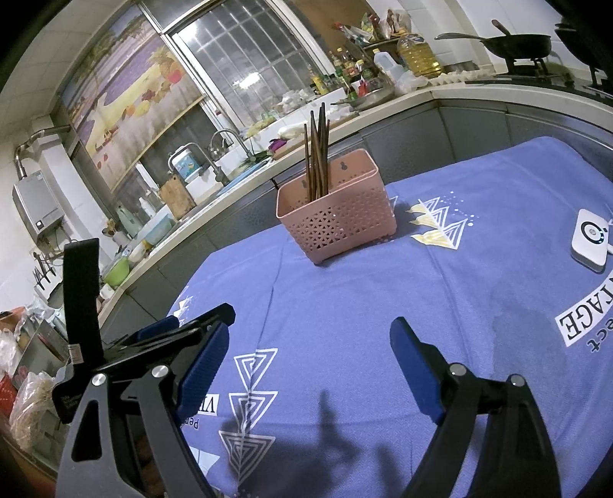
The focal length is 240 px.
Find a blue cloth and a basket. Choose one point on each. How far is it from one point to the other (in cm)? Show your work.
Blue cloth: at (335, 424), depth ≈ 19.5 cm
Basket: at (354, 215), depth ≈ 33.6 cm
Difference in the image plane ≈ 23.6 cm
Depth difference = 33.6 − 19.5 = 14.1 cm
Distance = √(difference in the image plane² + depth difference²) = √(23.6² + 14.1²) = 27.5 cm
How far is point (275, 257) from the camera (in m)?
0.494
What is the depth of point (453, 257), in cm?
25.6
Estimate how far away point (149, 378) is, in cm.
6.6
